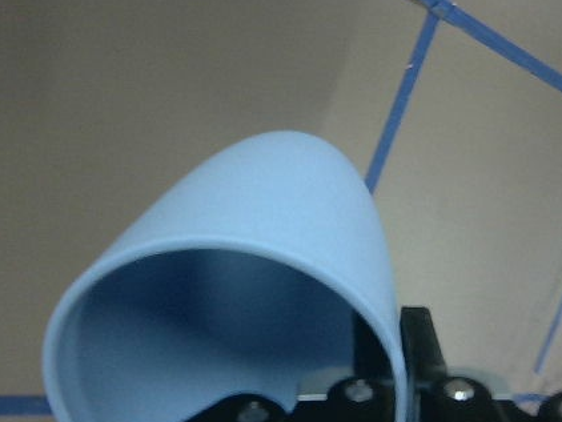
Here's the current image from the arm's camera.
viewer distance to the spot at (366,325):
14.5cm
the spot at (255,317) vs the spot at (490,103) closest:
the spot at (255,317)
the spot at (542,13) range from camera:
36.9cm
